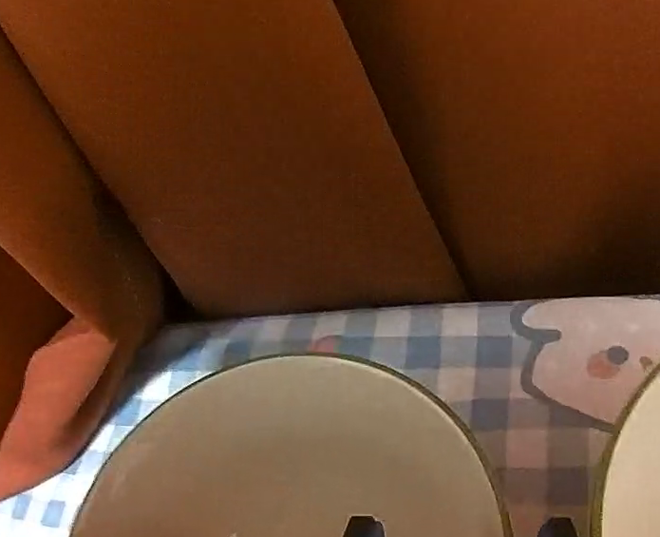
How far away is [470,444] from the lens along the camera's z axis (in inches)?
4.95

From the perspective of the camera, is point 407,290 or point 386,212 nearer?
point 386,212

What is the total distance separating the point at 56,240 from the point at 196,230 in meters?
0.06

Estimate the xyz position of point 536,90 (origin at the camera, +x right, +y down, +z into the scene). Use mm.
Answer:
(60, -57, 168)

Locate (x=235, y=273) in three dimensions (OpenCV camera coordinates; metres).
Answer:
(-0.041, 0.001, 0.252)

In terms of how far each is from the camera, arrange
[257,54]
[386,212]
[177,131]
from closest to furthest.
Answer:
[257,54] < [177,131] < [386,212]

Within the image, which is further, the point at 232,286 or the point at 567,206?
the point at 232,286

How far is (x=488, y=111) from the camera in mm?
179

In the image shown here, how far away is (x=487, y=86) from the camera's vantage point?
0.17 metres

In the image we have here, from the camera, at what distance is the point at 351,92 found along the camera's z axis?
0.576 feet

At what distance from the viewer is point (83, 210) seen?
198 mm

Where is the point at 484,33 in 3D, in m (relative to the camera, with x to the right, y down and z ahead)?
(0.041, -0.070, 0.158)

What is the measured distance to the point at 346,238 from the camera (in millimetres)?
228

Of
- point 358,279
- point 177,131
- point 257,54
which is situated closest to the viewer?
point 257,54

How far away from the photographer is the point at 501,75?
167 mm

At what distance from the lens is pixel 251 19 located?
0.16 meters

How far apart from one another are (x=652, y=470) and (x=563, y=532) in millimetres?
39

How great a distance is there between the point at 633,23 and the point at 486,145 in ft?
0.21

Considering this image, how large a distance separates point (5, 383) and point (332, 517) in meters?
0.30

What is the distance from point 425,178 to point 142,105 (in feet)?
0.33

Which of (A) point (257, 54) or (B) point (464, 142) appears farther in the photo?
(B) point (464, 142)

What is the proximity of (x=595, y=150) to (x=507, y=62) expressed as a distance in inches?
1.79

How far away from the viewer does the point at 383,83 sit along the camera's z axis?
0.584 feet
